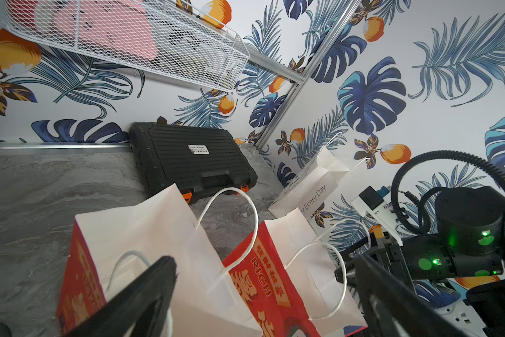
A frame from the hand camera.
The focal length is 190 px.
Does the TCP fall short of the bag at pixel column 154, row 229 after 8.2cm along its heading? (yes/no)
Yes.
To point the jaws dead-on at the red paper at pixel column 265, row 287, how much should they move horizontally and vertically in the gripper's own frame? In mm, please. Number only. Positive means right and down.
(-1, 230)
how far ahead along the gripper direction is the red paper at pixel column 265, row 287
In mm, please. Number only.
127
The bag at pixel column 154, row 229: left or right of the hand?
left
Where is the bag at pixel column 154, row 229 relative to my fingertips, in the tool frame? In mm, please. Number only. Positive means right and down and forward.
(-174, 136, 155)
